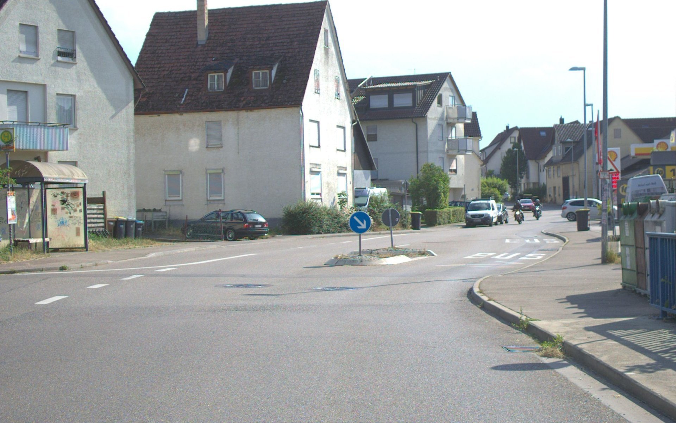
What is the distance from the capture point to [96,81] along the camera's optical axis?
163 feet

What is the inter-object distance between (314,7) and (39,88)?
2370cm

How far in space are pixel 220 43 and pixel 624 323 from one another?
5570 cm

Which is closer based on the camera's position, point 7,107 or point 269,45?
point 7,107

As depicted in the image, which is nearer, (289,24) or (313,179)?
(313,179)

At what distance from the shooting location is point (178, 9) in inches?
2767

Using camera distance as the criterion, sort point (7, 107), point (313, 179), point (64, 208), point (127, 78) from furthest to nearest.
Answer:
point (313, 179) → point (127, 78) → point (7, 107) → point (64, 208)

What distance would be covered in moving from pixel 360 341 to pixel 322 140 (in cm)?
5204

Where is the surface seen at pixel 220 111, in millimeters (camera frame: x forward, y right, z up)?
(64373, -6120, 5082)

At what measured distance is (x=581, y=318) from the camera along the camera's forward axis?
14256 mm

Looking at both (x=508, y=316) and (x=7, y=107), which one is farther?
(x=7, y=107)

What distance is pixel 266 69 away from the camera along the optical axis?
64.3 m

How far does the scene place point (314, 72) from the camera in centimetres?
6401

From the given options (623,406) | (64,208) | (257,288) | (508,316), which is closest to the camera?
(623,406)

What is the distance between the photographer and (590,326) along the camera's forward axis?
1328 cm

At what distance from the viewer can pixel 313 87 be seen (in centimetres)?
6313

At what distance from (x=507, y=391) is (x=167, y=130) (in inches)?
2247

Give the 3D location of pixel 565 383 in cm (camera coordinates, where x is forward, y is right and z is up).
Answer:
(991, 189, -144)

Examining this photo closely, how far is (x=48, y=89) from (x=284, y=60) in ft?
61.6

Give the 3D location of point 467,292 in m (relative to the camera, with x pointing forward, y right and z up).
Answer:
(20.98, 2.28, -1.46)

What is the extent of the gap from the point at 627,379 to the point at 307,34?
57.5m

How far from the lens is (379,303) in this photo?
714 inches

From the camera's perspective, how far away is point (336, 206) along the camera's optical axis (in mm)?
61698
